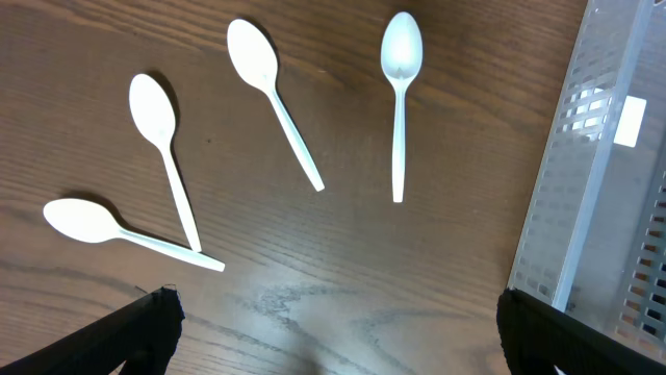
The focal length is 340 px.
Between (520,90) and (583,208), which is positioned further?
(520,90)

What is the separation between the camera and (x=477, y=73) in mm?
312

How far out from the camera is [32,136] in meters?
0.317

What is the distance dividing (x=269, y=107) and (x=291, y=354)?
0.773 ft

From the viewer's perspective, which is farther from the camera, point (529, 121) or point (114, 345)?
point (529, 121)

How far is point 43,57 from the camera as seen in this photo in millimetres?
314

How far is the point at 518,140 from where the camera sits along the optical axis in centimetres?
31.4

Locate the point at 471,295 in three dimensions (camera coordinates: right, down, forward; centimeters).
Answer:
(12.9, 10.2, 32.0)

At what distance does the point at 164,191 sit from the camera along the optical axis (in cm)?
31.8

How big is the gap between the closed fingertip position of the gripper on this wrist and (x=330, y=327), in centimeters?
24.8

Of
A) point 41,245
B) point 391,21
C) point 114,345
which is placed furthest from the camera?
point 41,245

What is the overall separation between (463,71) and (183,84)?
26.1cm

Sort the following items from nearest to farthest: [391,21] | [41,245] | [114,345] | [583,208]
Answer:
[114,345] < [583,208] < [391,21] < [41,245]

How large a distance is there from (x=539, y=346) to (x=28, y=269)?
16.66 inches

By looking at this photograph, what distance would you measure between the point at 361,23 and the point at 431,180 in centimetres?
15.9

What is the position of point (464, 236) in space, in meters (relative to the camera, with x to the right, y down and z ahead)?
(0.121, 0.046, 0.318)

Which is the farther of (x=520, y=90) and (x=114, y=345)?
(x=520, y=90)

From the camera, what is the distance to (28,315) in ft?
1.062

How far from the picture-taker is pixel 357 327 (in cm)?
32.2

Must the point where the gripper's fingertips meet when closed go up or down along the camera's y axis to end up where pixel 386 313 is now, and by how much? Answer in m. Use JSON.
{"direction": "down", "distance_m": 0.085}

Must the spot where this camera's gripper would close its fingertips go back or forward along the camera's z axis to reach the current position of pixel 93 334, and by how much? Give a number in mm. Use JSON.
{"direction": "back", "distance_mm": 29}

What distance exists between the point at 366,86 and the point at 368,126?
37 mm

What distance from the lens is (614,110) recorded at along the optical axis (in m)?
0.228

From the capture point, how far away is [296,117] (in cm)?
31.4

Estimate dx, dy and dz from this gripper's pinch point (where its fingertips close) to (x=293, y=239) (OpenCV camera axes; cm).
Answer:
(-3.9, 1.4, 22.4)

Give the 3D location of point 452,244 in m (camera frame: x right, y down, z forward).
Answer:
(0.109, 0.053, 0.318)

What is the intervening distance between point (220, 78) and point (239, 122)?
1.75 inches
